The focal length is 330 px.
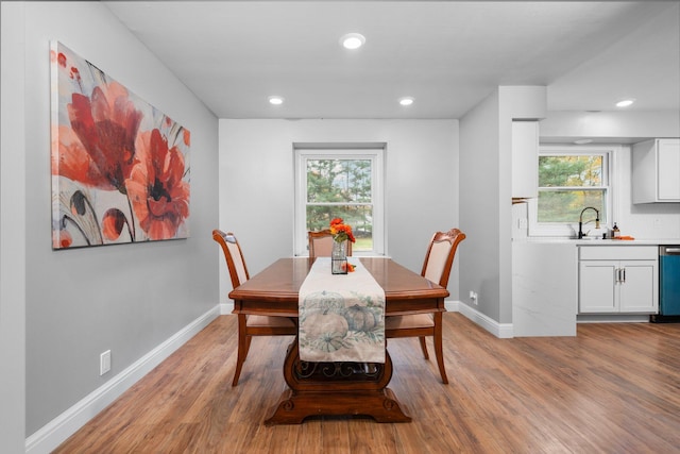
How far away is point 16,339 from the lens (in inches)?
40.4

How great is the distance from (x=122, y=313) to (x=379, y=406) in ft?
5.27

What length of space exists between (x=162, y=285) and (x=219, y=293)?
4.71 feet

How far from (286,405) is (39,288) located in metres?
1.23

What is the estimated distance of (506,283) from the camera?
3.05m

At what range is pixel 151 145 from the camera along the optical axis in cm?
229

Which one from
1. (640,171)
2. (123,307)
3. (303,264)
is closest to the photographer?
(123,307)

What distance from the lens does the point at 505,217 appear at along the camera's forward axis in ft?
10.0

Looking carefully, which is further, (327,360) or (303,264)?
(303,264)

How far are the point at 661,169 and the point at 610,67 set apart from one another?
190cm

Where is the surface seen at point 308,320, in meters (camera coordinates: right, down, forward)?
(-0.15, 0.44, 1.56)

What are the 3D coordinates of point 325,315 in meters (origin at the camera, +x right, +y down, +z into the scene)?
(-0.07, 0.41, 1.56)

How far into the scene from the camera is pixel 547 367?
2.38 metres

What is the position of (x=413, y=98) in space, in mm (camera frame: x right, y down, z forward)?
(736, -1281, 3314)

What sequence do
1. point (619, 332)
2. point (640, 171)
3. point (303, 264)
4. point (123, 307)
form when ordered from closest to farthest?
point (123, 307)
point (303, 264)
point (619, 332)
point (640, 171)

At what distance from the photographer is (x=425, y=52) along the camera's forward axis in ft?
7.88

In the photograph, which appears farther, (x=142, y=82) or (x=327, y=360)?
(x=142, y=82)

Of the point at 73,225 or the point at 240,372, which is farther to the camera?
the point at 240,372

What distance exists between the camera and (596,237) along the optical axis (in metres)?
3.97

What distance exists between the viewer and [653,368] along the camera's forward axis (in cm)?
239

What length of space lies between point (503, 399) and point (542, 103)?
101 inches

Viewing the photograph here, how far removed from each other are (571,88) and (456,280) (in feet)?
7.46

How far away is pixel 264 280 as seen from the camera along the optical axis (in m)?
1.96
